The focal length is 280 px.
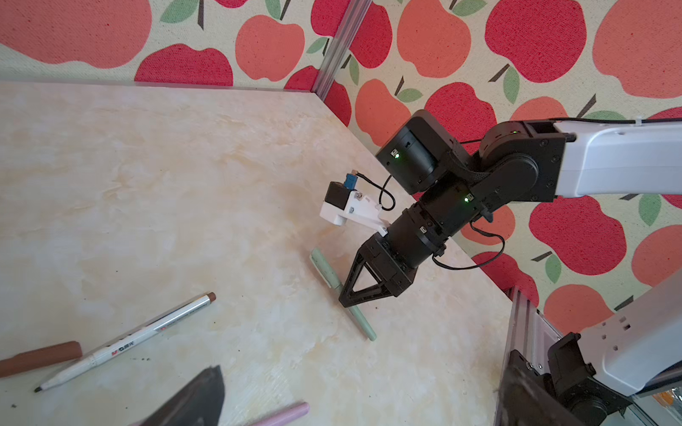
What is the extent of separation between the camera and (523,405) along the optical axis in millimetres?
77

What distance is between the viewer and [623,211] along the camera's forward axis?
1.722 feet

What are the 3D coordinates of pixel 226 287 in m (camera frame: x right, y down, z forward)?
(-0.129, 0.080, 0.333)

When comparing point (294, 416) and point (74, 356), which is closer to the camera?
point (74, 356)

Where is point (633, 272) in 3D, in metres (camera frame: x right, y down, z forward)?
(0.601, 0.115, 0.540)

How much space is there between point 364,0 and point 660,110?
0.636 metres

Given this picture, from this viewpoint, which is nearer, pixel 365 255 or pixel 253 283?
pixel 365 255

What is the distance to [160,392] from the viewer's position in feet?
0.815

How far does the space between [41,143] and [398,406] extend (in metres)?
0.493

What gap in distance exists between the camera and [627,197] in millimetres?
516

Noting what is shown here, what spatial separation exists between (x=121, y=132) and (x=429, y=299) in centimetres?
51.5

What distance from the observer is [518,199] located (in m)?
0.258

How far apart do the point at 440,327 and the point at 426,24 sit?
61.2cm

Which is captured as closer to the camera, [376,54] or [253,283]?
[253,283]

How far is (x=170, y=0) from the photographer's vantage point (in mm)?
464

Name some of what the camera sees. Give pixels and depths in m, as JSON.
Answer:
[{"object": "lilac-pink pen", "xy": [264, 425], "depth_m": 0.258}, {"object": "brown cap", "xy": [38, 359], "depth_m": 0.223}, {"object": "white-and-brown pen", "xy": [127, 343], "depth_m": 0.252}]

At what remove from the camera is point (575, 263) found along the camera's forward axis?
0.595m

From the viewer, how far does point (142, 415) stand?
235mm
